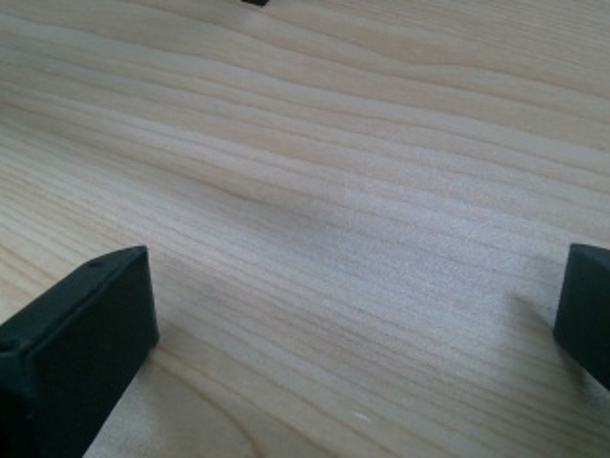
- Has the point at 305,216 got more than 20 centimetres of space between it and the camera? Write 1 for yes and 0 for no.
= 0
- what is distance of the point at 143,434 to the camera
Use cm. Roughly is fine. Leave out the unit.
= 9
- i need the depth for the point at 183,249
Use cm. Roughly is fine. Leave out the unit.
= 11
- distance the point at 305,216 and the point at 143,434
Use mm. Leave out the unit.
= 62
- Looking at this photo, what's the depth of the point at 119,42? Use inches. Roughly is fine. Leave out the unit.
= 6
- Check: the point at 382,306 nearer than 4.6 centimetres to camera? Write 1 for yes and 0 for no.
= 0
